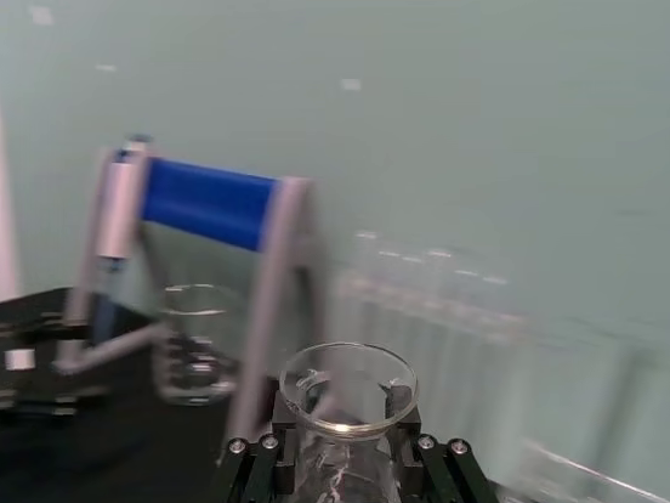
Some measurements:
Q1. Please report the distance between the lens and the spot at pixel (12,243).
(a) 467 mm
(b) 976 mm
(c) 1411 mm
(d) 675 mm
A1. b

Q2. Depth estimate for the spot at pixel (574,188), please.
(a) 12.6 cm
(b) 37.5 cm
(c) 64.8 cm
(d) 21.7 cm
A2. b

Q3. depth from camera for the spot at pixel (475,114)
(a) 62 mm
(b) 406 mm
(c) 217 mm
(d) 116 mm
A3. b

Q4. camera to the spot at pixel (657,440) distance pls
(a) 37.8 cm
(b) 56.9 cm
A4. a

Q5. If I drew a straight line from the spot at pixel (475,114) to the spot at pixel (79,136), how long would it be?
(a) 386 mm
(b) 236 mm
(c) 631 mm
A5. c

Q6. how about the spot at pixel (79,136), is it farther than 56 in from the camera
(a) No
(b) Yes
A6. a

